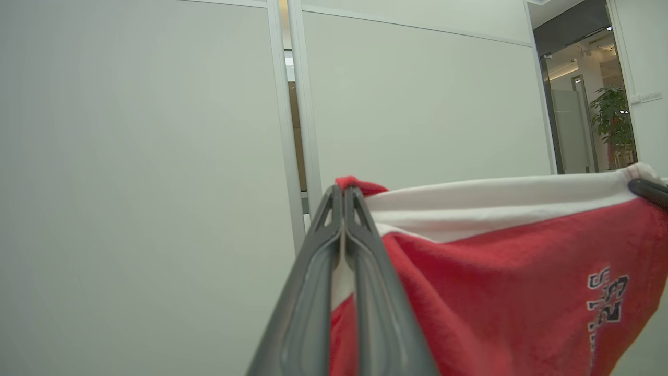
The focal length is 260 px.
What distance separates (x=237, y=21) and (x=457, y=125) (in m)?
0.72

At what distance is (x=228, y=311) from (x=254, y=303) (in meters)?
0.06

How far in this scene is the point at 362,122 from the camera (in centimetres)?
72.9

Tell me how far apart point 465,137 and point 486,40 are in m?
0.40

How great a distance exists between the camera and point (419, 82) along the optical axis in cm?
81.0

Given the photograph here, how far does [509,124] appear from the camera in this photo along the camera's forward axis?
3.072ft

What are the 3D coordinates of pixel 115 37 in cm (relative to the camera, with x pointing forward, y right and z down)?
(53.3, -47.5, -30.8)

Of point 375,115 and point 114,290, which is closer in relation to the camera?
point 114,290

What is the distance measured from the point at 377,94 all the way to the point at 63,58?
2.418ft

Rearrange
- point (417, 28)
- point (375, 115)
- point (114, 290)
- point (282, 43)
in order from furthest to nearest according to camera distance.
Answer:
point (417, 28), point (375, 115), point (282, 43), point (114, 290)

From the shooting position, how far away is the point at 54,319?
469mm

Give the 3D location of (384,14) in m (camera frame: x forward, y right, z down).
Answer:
(0.795, 0.158, -0.518)

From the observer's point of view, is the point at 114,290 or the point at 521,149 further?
the point at 521,149

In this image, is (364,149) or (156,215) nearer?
(156,215)

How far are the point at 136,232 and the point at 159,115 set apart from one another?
0.851ft

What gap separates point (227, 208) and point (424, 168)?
1.870ft

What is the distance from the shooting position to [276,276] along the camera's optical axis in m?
0.62

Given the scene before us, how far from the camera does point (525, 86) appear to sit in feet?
3.23

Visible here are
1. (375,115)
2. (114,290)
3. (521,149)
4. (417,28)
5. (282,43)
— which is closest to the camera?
(114,290)

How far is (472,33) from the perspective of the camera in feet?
3.00

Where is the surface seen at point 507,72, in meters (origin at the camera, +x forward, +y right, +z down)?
(0.955, 0.657, -0.405)

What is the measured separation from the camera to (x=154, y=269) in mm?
536

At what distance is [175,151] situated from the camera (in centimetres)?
56.7
